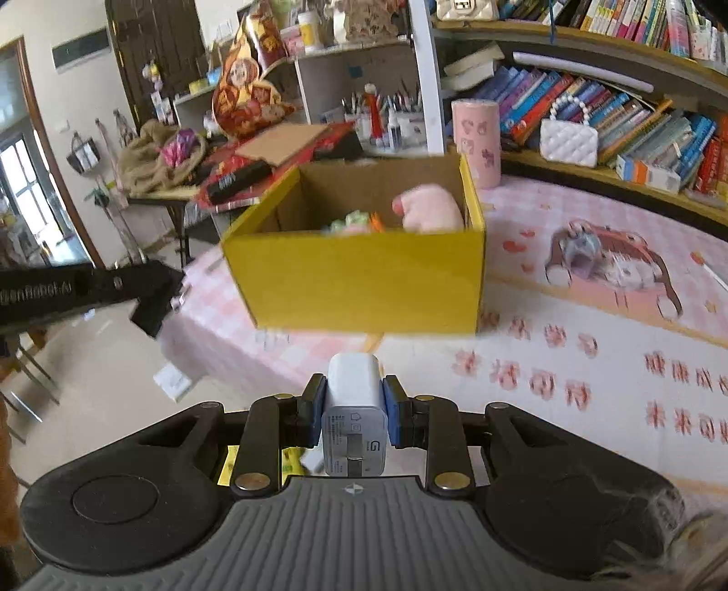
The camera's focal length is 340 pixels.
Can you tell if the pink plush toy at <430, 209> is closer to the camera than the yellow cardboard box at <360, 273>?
Nope
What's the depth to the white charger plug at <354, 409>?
About 11.1 cm
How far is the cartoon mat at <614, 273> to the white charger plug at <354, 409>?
About 43.4 cm
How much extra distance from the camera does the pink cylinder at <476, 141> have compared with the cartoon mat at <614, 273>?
About 17.8 cm
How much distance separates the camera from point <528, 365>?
About 28.6 cm
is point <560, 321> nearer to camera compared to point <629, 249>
Yep
